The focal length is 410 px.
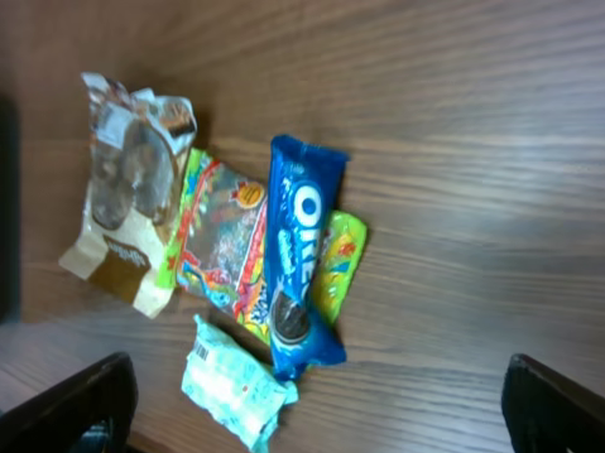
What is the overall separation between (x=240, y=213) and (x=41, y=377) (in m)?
0.472

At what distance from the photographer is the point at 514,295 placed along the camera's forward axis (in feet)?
0.896

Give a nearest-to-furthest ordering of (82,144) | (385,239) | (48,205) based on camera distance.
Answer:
(385,239)
(82,144)
(48,205)

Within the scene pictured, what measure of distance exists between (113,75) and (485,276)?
44.2cm

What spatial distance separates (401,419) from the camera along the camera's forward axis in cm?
32.3

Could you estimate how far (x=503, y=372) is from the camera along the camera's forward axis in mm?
280

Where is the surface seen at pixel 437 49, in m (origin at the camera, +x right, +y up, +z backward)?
(0.096, 0.126, -0.286)

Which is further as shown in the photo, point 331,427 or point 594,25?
point 331,427

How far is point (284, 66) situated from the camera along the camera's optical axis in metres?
0.352

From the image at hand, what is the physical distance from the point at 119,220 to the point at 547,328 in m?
0.400

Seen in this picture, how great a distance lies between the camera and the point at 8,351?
2.113 feet

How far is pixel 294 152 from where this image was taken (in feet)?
1.012

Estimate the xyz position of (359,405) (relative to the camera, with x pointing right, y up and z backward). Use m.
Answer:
(0.048, -0.150, -0.340)

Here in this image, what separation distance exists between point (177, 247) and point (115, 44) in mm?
248

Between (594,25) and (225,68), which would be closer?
(594,25)

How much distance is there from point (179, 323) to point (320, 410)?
178 mm

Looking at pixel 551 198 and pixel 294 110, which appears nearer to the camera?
pixel 551 198

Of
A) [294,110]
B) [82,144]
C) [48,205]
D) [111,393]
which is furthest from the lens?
[48,205]

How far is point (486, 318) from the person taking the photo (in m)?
0.283

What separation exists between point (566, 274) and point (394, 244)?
116 mm

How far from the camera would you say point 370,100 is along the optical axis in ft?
1.033

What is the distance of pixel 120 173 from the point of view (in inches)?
16.56

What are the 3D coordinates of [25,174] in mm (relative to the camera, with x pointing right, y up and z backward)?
(-383, 72, -577)
